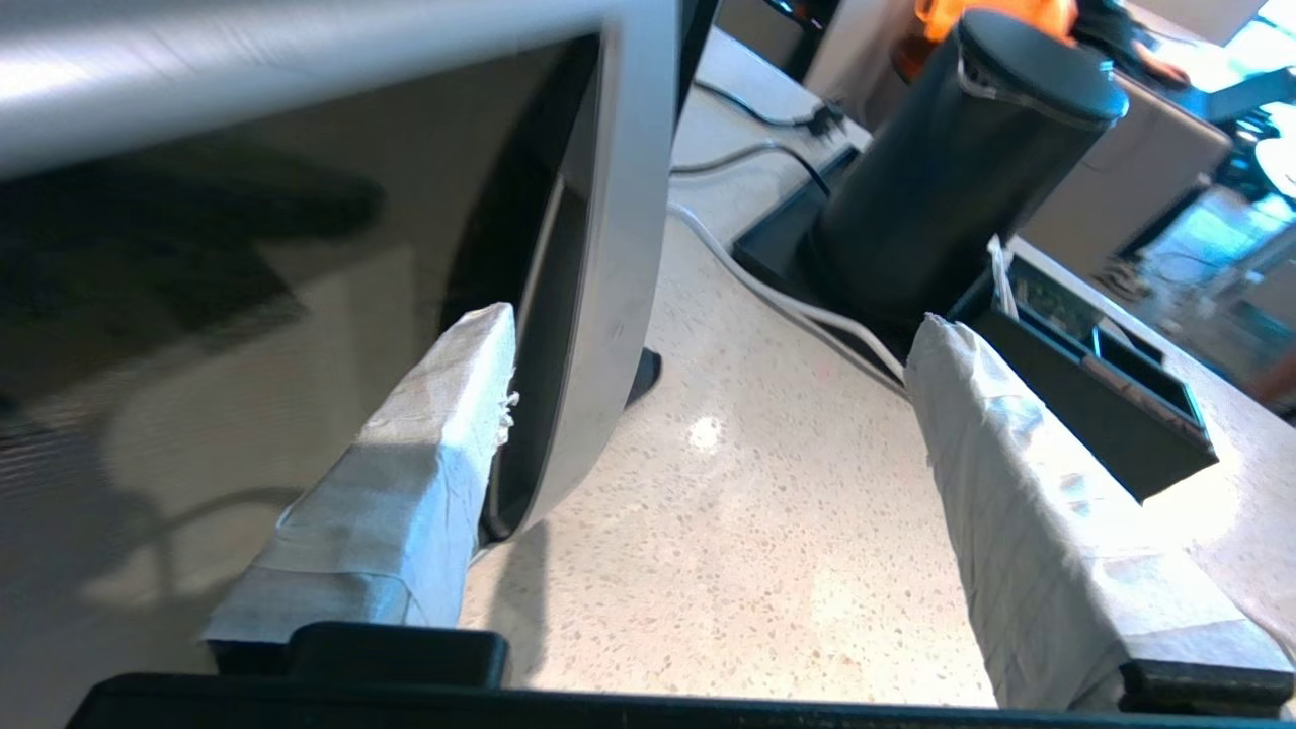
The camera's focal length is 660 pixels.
the black kettle - width: 11.2 cm
Euclidean the black box–the black kettle: 18.3 cm
the black kettle depth from viewpoint: 41.8 cm
